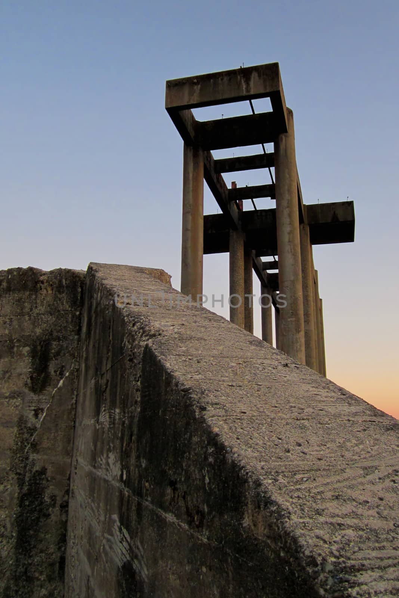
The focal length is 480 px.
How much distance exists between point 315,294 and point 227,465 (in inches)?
961

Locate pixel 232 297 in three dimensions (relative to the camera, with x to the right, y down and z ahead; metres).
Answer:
(1.12, -0.04, 16.38)

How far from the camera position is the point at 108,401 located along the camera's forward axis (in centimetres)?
250

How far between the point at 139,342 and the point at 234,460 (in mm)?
957

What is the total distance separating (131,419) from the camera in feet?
6.91

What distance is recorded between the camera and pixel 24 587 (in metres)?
3.12

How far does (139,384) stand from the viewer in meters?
2.08

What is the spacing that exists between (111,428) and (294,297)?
1070cm

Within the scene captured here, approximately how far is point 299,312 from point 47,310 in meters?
9.97

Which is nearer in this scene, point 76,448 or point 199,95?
point 76,448

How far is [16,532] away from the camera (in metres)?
3.16

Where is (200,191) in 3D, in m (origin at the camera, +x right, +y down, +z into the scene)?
(0.02, -2.93, 13.20)

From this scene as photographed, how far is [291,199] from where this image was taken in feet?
42.4

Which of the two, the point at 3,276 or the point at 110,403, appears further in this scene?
the point at 3,276

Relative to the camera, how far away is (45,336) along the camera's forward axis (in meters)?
3.48

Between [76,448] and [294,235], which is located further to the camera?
[294,235]

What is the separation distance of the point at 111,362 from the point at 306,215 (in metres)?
15.2

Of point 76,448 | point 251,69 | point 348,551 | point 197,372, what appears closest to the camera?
point 348,551

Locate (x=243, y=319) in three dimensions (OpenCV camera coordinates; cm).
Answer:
(154, 71, 1681)

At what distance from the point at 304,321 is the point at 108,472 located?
14.5 metres

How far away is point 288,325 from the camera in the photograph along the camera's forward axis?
12.6 meters

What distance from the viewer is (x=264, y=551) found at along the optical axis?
1.20 m

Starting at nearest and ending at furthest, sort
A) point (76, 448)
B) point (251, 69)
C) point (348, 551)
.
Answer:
point (348, 551) → point (76, 448) → point (251, 69)
